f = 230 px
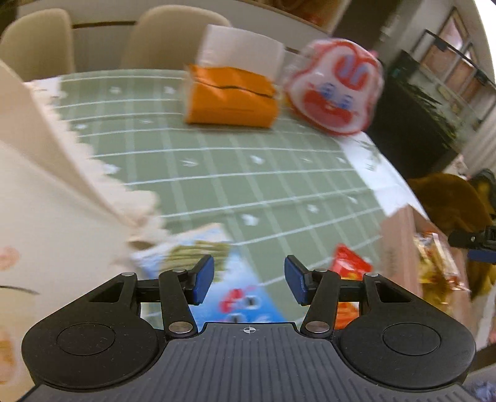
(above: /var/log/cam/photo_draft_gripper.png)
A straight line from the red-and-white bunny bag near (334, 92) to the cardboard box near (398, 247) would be 0.314 m long.
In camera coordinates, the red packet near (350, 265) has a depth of 0.265 m.
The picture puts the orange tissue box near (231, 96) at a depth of 0.314 m.
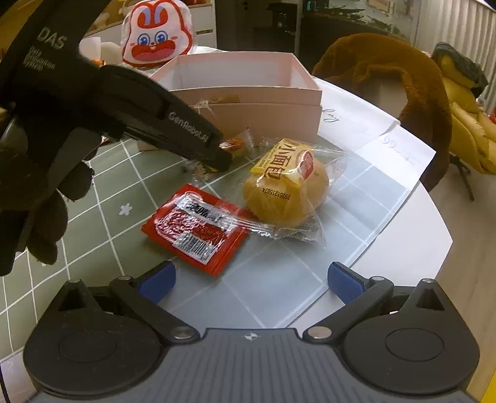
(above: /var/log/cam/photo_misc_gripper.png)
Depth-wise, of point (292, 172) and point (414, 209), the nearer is point (292, 172).
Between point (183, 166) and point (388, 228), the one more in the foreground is point (388, 228).
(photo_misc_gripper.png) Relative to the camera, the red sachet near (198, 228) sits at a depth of 0.169 m.
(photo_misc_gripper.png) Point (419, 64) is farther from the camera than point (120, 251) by 0.260 m.
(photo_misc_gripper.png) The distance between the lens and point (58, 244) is 0.162 m.
